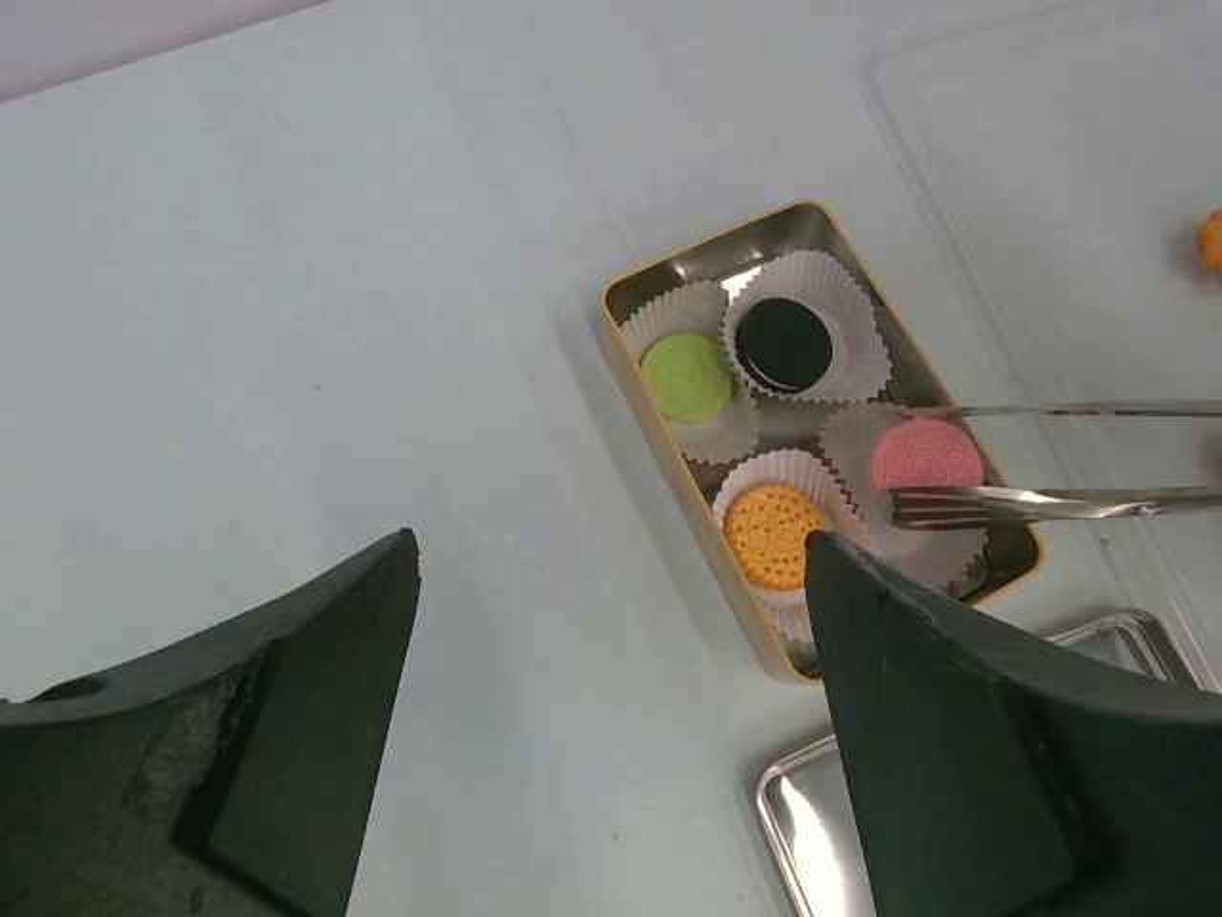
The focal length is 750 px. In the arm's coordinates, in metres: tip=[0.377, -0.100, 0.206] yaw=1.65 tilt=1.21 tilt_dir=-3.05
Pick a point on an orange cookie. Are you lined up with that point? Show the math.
Orange cookie: pixel (770, 520)
Spot straight below the gripper: (628, 645)
Offset right in the image ≈ 0.062 m
Offset up in the image ≈ 0.051 m
Image right, in the arm's axes = (cos(yaw), sin(yaw)) = (cos(1.65), sin(1.65)) = (-0.079, 0.997)
Image up, in the arm's axes = (-sin(yaw), cos(yaw)) = (-0.997, -0.079)
Move = offset right × image right + offset up × image up = 0.062 × (-0.079, 0.997) + 0.051 × (-0.997, -0.079) = (-0.056, 0.058) m
Goal = tip + move = (0.377, -0.100) + (-0.056, 0.058) = (0.321, -0.042) m
Length of the move = √((-0.056)² + 0.058²) = 0.081 m
Lined up (within 0.02 m)? 0.081 ≥ 0.02, so no
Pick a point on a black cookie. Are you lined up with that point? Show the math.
Black cookie: pixel (783, 342)
Spot straight below the gripper: (628, 645)
Offset right in the image ≈ 0.074 m
Offset up in the image ≈ 0.136 m
Image right, in the arm's axes = (cos(yaw), sin(yaw)) = (cos(1.65), sin(1.65)) = (-0.079, 0.997)
Image up, in the arm's axes = (-sin(yaw), cos(yaw)) = (-0.997, -0.079)
Move = offset right × image right + offset up × image up = 0.074 × (-0.079, 0.997) + 0.136 × (-0.997, -0.079) = (-0.141, 0.063) m
Goal = tip + move = (0.377, -0.100) + (-0.141, 0.063) = (0.236, -0.037) m
Length of the move = √((-0.141)² + 0.063²) = 0.154 m
Lined up (within 0.02 m)? 0.154 ≥ 0.02, so no
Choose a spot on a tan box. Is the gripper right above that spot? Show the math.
Tan box: pixel (804, 224)
Spot straight below the gripper: (628, 645)
Offset right in the image ≈ 0.084 m
Offset up in the image ≈ 0.185 m
Image right, in the arm's axes = (cos(yaw), sin(yaw)) = (cos(1.65), sin(1.65)) = (-0.079, 0.997)
Image up, in the arm's axes = (-sin(yaw), cos(yaw)) = (-0.997, -0.079)
Move = offset right × image right + offset up × image up = 0.084 × (-0.079, 0.997) + 0.185 × (-0.997, -0.079) = (-0.191, 0.069) m
Goal = tip + move = (0.377, -0.100) + (-0.191, 0.069) = (0.186, -0.031) m
Length of the move = √((-0.191)² + 0.069²) = 0.203 m
Lined up (within 0.02 m)? 0.203 ≥ 0.02, so no
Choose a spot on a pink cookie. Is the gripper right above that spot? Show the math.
Pink cookie: pixel (919, 453)
Spot straight below the gripper: (628, 645)
Offset right in the image ≈ 0.128 m
Offset up in the image ≈ 0.077 m
Image right, in the arm's axes = (cos(yaw), sin(yaw)) = (cos(1.65), sin(1.65)) = (-0.079, 0.997)
Image up, in the arm's axes = (-sin(yaw), cos(yaw)) = (-0.997, -0.079)
Move = offset right × image right + offset up × image up = 0.128 × (-0.079, 0.997) + 0.077 × (-0.997, -0.079) = (-0.087, 0.122) m
Goal = tip + move = (0.377, -0.100) + (-0.087, 0.122) = (0.290, 0.022) m
Length of the move = √((-0.087)² + 0.122²) = 0.150 m
Lined up (within 0.02 m)? 0.150 ≥ 0.02, so no
